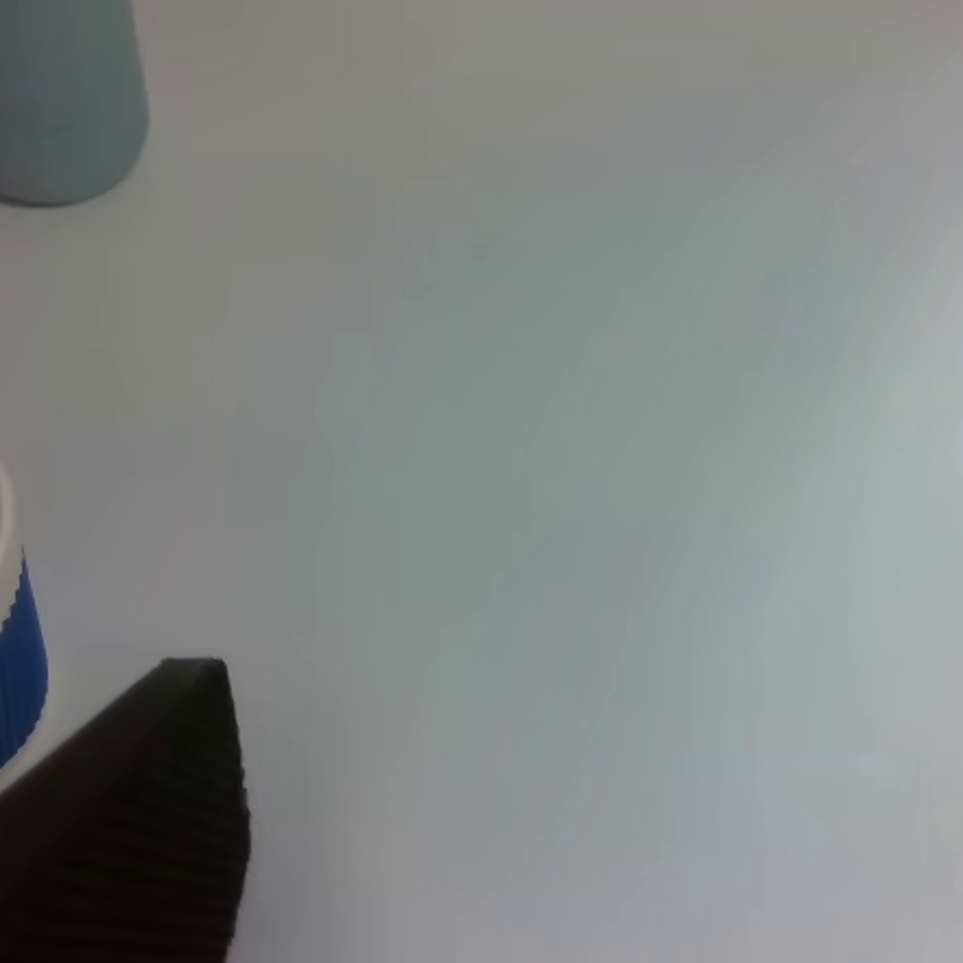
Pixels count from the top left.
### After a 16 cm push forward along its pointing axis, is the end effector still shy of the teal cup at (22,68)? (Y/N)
Y.

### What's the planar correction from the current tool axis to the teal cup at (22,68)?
18.4 cm to the left, 1.7 cm up.

